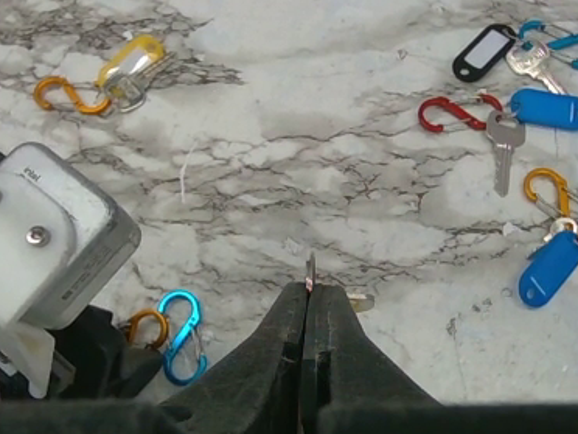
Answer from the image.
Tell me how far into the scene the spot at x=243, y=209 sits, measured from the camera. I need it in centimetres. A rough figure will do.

36 cm

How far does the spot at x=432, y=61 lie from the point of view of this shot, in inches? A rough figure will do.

15 in

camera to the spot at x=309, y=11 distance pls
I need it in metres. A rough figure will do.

0.41 m

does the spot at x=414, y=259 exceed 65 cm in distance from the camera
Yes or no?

no

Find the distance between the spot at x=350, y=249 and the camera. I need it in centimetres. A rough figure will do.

34 cm

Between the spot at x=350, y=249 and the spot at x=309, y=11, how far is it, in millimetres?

171 mm

